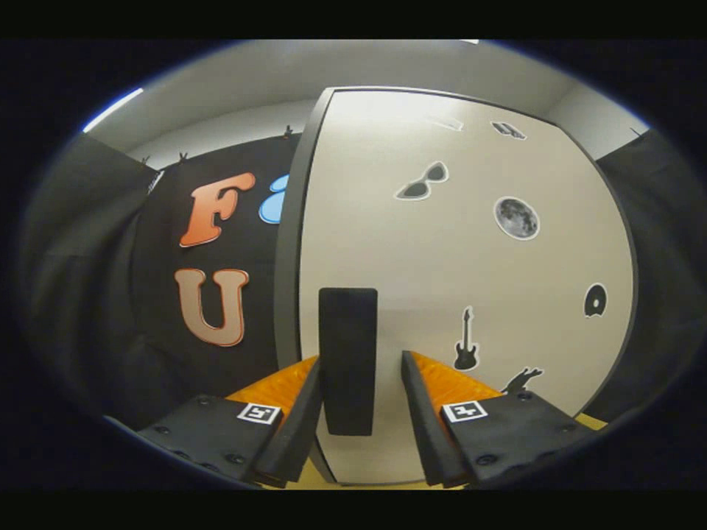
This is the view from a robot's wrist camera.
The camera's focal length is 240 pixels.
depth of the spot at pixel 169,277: 65.6cm
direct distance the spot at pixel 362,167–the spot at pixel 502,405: 20.5cm
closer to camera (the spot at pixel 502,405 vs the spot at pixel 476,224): the spot at pixel 502,405
